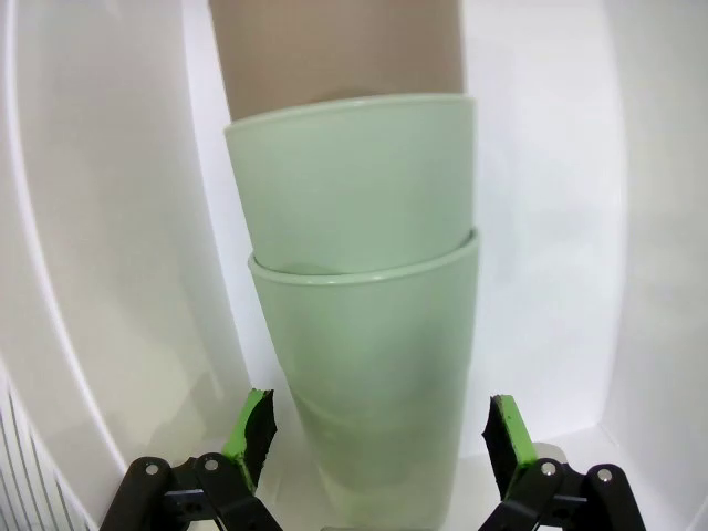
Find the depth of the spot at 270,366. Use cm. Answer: 25.5 cm
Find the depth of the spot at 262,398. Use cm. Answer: 12.7 cm
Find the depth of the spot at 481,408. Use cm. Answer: 26.8 cm
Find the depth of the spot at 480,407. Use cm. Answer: 26.8 cm
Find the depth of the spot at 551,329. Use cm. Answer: 25.6 cm
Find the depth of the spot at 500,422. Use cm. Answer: 11.4 cm
